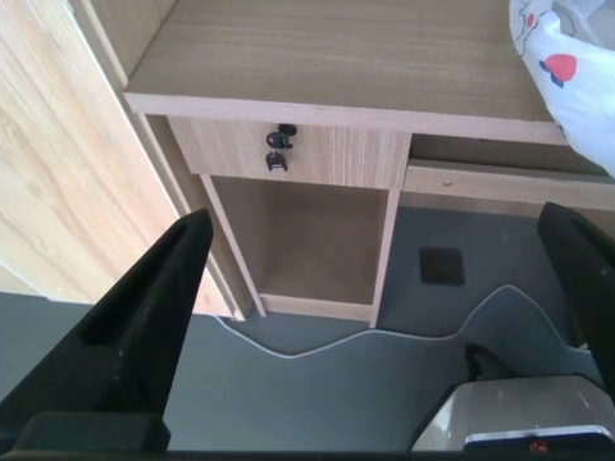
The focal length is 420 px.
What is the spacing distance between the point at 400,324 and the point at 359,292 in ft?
0.53

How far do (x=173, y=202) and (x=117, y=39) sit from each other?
0.802ft

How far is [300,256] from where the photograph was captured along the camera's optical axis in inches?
40.25

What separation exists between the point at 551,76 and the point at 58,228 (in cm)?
77.1

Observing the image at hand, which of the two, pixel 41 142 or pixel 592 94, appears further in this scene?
pixel 41 142

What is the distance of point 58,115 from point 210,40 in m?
0.20

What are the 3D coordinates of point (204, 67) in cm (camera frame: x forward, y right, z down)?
(49.1, -11.6, -18.6)

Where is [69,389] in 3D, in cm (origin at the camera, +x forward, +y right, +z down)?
(7.5, -4.1, 2.8)

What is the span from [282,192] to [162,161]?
535 mm

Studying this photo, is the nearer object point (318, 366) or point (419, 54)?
point (419, 54)

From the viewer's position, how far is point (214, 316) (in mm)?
1087

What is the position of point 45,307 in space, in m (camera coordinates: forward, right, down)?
(1.138, -0.682, 0.204)

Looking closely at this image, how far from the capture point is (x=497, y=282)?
3.537 ft

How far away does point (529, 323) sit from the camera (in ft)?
3.31

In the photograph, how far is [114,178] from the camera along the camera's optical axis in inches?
24.01

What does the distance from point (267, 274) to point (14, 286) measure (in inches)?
23.57

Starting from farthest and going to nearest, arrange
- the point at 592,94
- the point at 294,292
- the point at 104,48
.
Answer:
the point at 294,292
the point at 104,48
the point at 592,94

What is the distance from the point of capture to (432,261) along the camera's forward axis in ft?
3.69

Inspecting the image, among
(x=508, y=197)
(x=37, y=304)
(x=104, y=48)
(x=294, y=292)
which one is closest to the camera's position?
(x=104, y=48)

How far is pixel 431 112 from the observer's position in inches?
17.05

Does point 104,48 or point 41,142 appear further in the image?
point 41,142

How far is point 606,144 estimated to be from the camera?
0.36 metres

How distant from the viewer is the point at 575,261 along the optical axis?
0.11m
